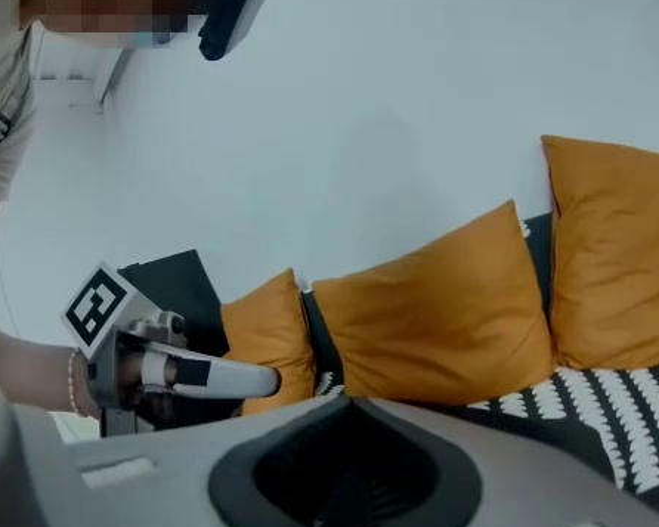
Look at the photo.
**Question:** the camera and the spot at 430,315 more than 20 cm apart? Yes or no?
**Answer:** Yes.

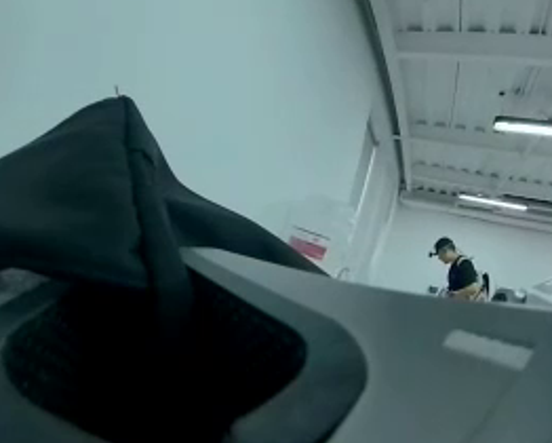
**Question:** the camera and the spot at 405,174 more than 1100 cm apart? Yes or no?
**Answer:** No.

